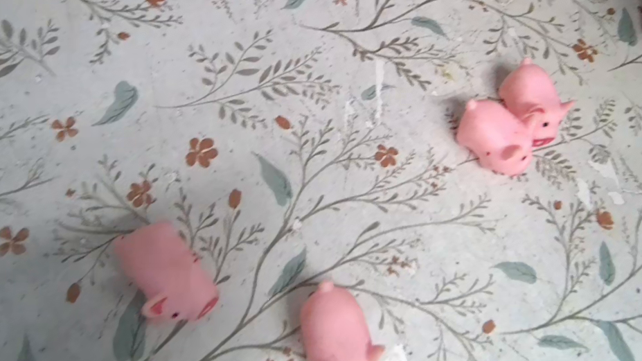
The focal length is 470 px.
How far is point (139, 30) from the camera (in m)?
0.26
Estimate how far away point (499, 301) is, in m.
0.25
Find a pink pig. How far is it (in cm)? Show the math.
Pixel: (334, 350)
Edge pixels: (306, 360), (368, 324)
Apparent size = sqrt((368 - 306)**2 + (360 - 324)**2) = 72 px
True size ~ 3.1 cm
Depth = focal length * true size / apparent size = 470 * 3.1 / 72 = 20.2 cm
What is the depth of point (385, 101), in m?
0.28
